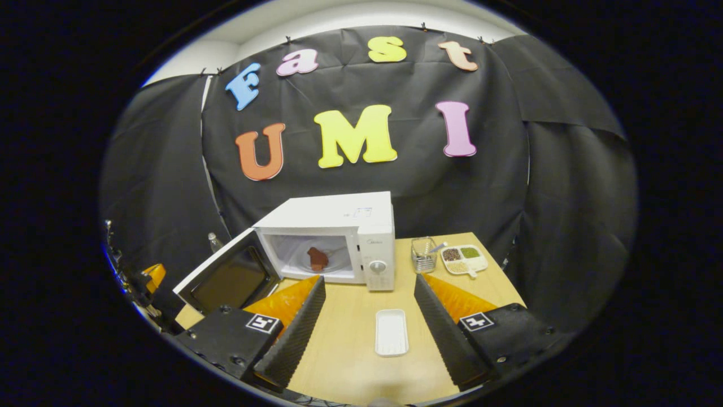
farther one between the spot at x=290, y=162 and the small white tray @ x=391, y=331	The spot at x=290, y=162
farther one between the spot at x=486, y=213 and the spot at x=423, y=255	The spot at x=486, y=213
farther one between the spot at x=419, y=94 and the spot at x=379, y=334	The spot at x=419, y=94
